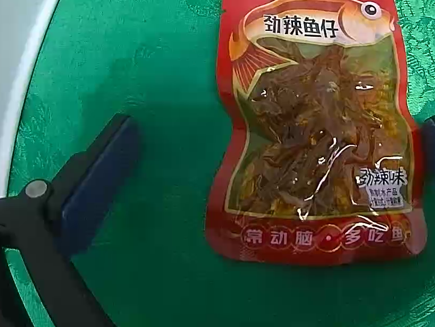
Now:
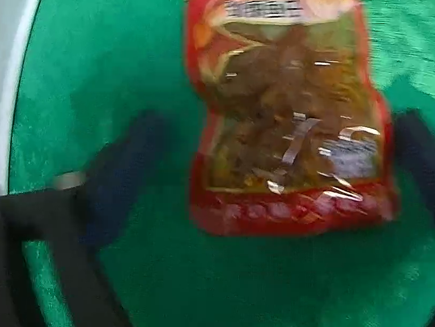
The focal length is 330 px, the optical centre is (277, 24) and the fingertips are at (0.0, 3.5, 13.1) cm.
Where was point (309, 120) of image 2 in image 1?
[342, 145]
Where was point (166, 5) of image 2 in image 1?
[192, 14]
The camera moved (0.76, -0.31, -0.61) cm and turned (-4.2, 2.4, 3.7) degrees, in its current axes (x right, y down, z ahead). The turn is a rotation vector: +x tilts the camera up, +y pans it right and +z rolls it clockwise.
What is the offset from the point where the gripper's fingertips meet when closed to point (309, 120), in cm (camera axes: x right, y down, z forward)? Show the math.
In image 1: (342, 145)
Lens distortion: too large to triangulate
Depth ≈ 10.7 cm
Right of the camera = (x - centre x) · depth / focal length = (309 - 277) · 10.7 / 330 = 1.0 cm
Down from the camera = (y - centre y) · depth / focal length = (120 - 24) · 10.7 / 330 = 3.1 cm
Offset = (right, down, depth) - fingertips = (1.0, 3.1, 10.7) - (0.0, 3.5, 13.1) = (1.0, -0.4, -2.4) cm
Would closing now pinch that exact spot? yes
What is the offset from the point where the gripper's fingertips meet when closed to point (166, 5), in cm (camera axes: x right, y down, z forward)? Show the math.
In image 1: (192, 14)
Lens distortion: small
With the camera's turn undone = (192, 14) rotated by (4.2, -2.4, -3.7) degrees = (175, -4)
Parallax in x = 175 - 166 = 9 px, too small to triangulate
Depth ≈ 14.8 cm
Right of the camera ≈ -5.2 cm
Down from the camera ≈ -0.9 cm
Offset = (right, down, depth) - fingertips = (-5.2, -0.9, 14.8) - (0.0, 3.5, 13.1) = (-5.2, -4.4, 1.7) cm
Would closing now pinch that exact spot? no
